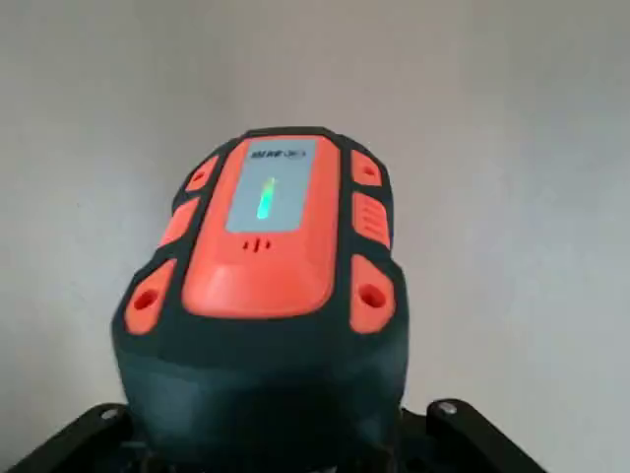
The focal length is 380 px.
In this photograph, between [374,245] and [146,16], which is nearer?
[374,245]

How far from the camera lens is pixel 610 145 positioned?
10.43 inches

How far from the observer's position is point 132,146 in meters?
0.302

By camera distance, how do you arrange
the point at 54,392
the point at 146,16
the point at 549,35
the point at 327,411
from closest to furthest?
the point at 327,411 < the point at 549,35 < the point at 146,16 < the point at 54,392

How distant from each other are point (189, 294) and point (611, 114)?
306 mm

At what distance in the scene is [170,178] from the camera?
0.308m

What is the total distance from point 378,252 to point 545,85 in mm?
246

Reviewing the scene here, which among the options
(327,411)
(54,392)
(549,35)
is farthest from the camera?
(54,392)

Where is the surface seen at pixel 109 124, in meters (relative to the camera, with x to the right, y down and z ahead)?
(-0.162, -0.089, 0.298)

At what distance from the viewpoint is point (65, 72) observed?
0.942 feet

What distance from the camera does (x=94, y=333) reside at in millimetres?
370

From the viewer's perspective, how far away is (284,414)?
69 mm

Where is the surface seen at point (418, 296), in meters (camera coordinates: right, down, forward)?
(0.086, 0.049, 0.320)

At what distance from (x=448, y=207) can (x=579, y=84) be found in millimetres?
116

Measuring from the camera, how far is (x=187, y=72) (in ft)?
0.912

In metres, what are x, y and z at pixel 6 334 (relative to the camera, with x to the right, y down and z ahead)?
(-0.313, 0.097, 0.383)

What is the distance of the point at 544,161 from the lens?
273 mm

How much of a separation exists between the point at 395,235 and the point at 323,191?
0.713 ft

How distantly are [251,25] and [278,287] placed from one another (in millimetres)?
247

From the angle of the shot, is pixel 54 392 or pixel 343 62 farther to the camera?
pixel 54 392

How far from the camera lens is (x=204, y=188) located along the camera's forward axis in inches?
4.01

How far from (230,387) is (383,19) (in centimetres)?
26.1

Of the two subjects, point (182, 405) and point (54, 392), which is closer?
point (182, 405)
